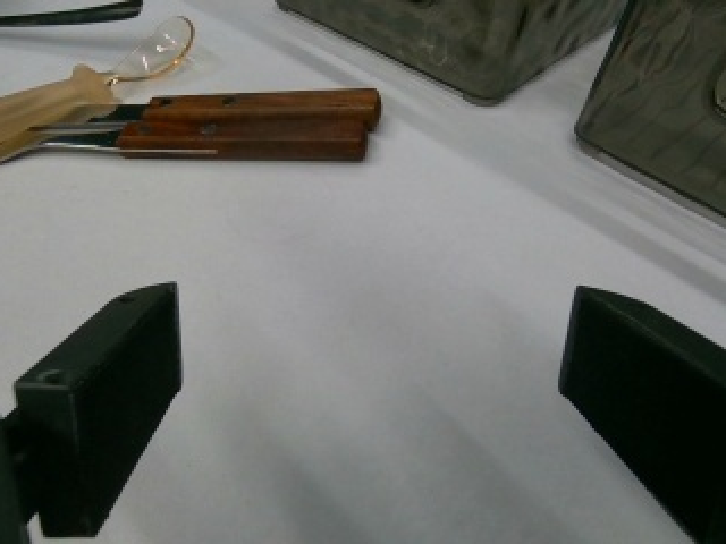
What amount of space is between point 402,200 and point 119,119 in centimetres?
12.5

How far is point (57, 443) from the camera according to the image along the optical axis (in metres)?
0.059

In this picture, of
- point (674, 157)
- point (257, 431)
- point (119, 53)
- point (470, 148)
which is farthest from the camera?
point (119, 53)

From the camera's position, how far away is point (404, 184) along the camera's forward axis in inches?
7.16

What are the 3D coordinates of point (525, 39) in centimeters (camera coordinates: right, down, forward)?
(6.2, -9.0, 19.6)

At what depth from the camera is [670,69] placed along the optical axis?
157 mm

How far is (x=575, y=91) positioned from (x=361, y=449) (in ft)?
0.587

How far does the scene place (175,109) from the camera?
7.67 inches

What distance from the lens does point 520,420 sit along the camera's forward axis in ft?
0.421

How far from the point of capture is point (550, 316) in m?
0.148

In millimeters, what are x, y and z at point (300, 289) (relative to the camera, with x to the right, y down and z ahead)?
(-20, 5, 153)

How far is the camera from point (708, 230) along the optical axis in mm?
169

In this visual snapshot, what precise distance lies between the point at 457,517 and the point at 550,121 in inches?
6.19

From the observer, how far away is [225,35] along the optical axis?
253 mm

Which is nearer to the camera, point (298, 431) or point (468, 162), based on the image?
point (298, 431)

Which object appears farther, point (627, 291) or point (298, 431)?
point (627, 291)

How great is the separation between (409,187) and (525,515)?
0.111 metres

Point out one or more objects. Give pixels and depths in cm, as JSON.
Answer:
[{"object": "wooden-handled cutlery", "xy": [250, 123], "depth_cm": 19.0}]
